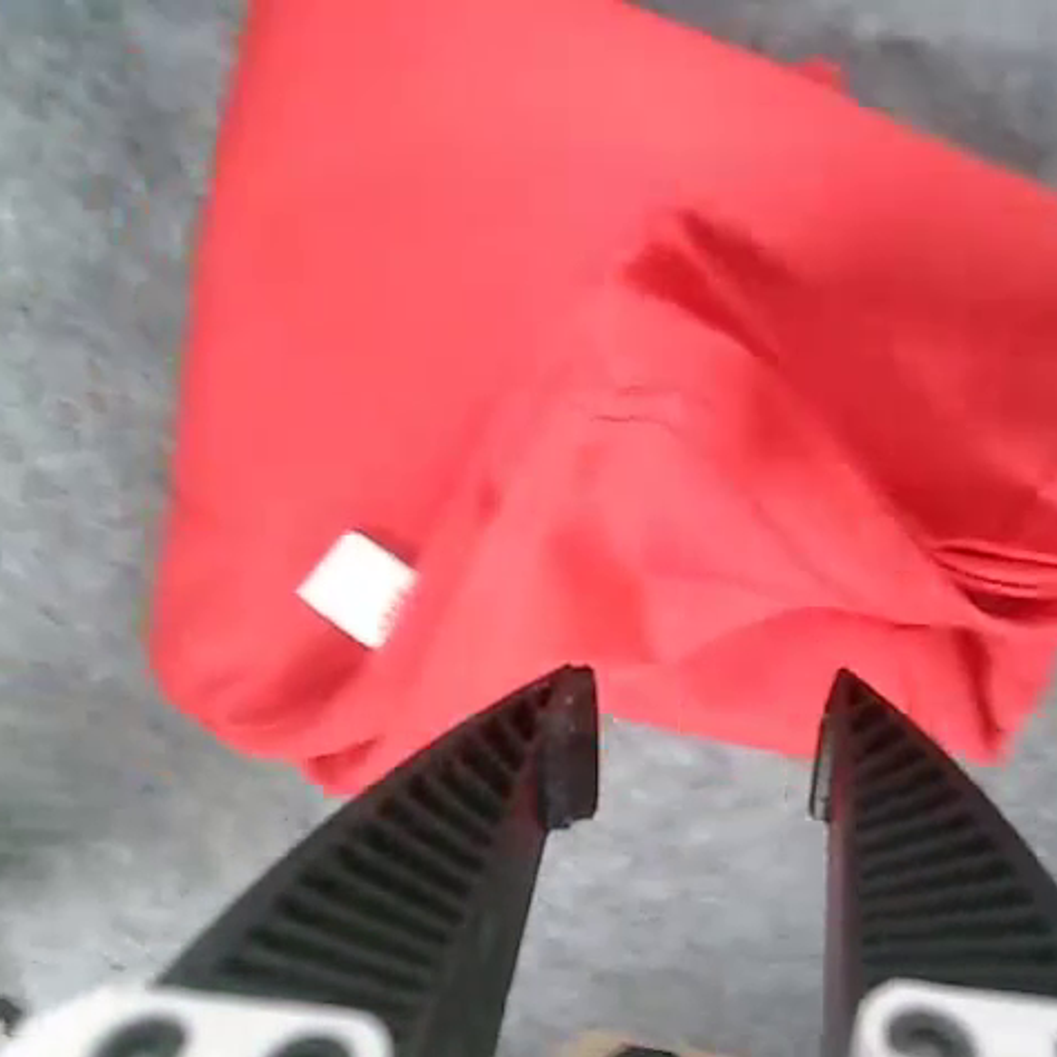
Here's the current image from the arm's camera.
Edge to edge, the white tag at (360, 585) spans 0.015 m.
